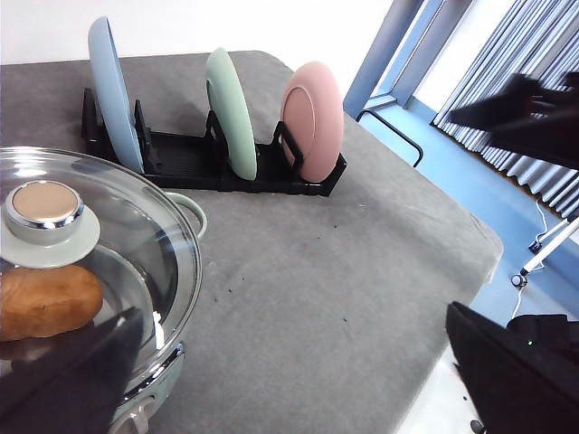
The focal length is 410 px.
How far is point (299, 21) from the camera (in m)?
1.218
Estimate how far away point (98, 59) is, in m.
0.469
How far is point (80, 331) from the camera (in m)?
0.377
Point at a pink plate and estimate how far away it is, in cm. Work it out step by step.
Location: (309, 131)
Edges: (309, 62), (316, 182)
Size in pixels = sqrt((316 - 309)^2 + (182 - 62)^2) = 120 px
Real size ≈ 19.4 cm
Distance = focal length * real size / size in pixels = 410 * 19.4 / 120 = 66.3 cm
